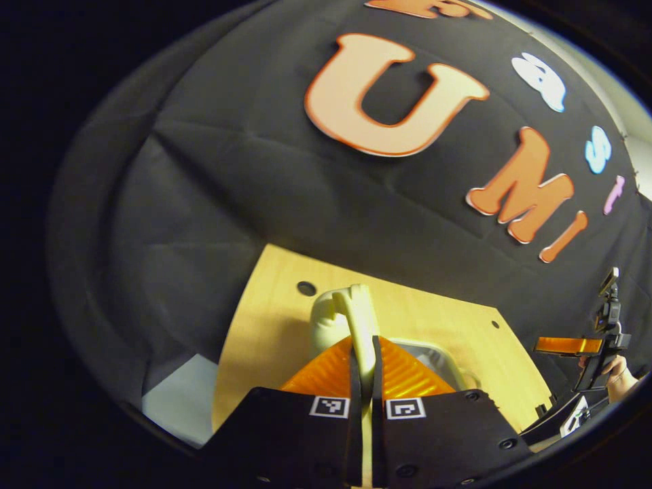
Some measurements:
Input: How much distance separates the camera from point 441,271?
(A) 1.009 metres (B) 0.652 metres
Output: (B)
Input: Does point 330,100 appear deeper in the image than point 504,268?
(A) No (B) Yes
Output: (A)
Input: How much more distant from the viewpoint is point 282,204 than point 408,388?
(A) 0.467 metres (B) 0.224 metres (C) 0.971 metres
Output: (A)
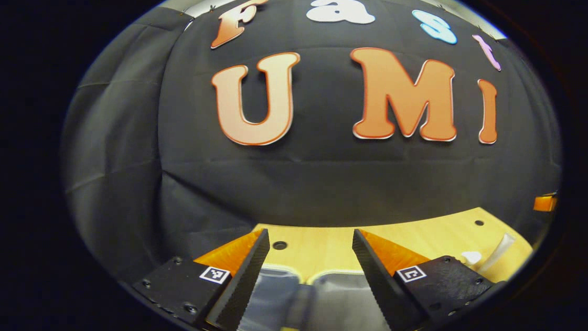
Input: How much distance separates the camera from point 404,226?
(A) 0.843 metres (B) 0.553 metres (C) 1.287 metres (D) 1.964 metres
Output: (B)
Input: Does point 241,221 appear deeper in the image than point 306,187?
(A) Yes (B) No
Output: (A)
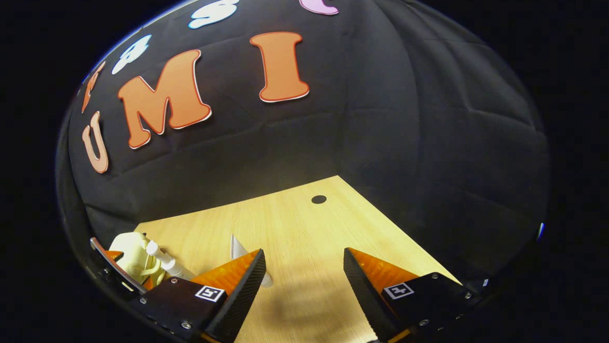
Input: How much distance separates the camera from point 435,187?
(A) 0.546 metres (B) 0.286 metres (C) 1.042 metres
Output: (A)
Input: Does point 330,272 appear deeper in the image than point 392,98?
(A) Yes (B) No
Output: (B)
